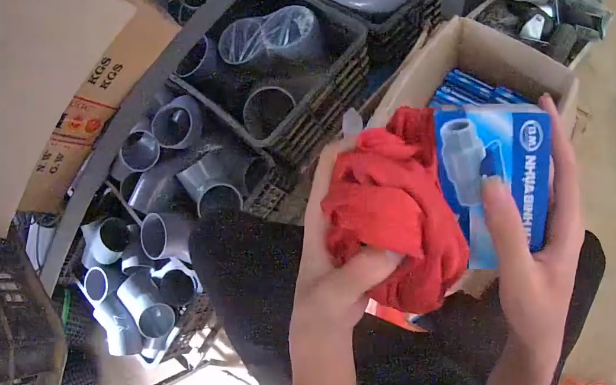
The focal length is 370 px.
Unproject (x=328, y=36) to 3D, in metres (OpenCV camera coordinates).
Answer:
(0.032, -0.357, 0.781)

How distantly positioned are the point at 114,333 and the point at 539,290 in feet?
2.943

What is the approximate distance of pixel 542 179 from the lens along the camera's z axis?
7.01 inches

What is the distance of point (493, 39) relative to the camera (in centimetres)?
56.9

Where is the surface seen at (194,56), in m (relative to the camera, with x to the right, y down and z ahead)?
(-0.295, -0.350, 0.858)

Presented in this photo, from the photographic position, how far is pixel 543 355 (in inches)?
7.52

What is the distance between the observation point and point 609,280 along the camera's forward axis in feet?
2.770

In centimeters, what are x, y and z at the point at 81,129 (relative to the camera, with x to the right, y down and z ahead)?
(-21.2, -6.7, 29.0)

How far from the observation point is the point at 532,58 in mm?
555

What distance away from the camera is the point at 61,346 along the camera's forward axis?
1.126 meters

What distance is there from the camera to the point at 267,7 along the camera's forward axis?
0.822 metres

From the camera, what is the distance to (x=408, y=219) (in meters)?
0.177

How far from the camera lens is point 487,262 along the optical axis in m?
0.198
